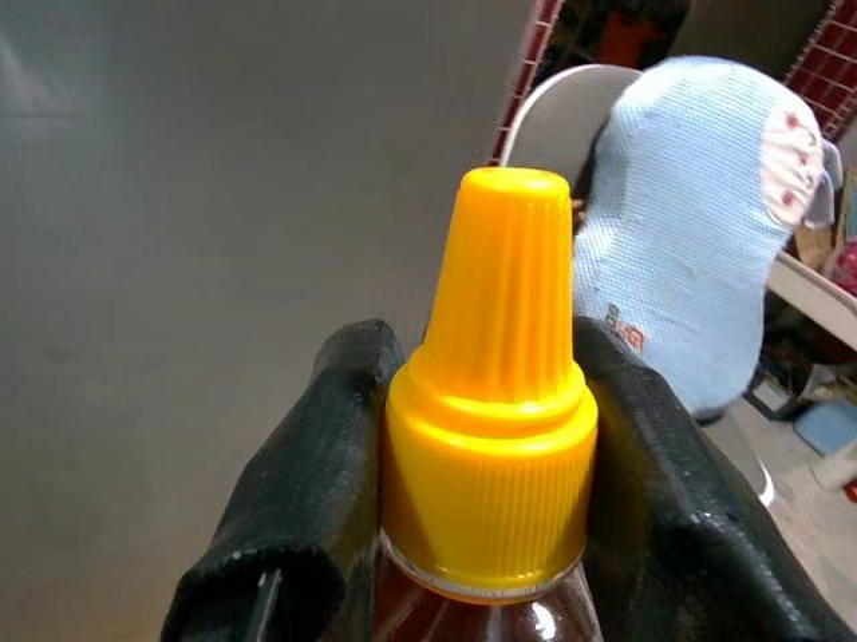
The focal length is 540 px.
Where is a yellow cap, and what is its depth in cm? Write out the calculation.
Position in the image: (493, 401)
Edges: (487, 593), (498, 169)
Span in the image = √((498 - 487)² + (593 - 169)²) = 424 px
Real span ≈ 5.3 cm
Distance from the camera = focal length · real span / span in the image = 540 · 5.3 / 424 = 6.8 cm
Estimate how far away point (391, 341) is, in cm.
8.8
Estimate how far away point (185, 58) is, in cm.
19.3
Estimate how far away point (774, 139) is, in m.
0.655
